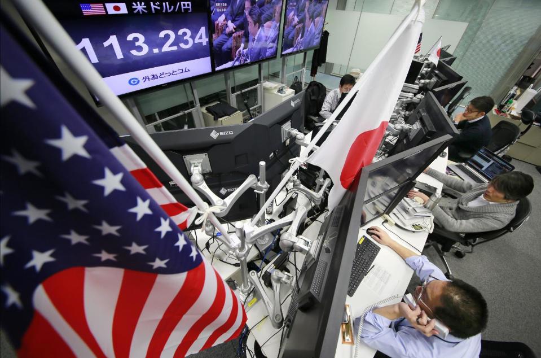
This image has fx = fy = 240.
<question>which is deeper the keyboard at [361, 262] or the telephone handset at [438, 323]</question>
<answer>Of the keyboard at [361, 262] and the telephone handset at [438, 323], the one sitting further away is the keyboard.</answer>
<question>How long does the telephone handset at [438, 323] measure from end to end? No need to be exact.</question>
<answer>The true length of the telephone handset at [438, 323], not its pixel size, is 201 millimeters.</answer>
<question>The keyboard at [361, 262] from the telephone handset at [438, 323], distance? No need to be exact.</question>
<answer>A straight line from the keyboard at [361, 262] to the telephone handset at [438, 323] would be 332 millimeters long.</answer>
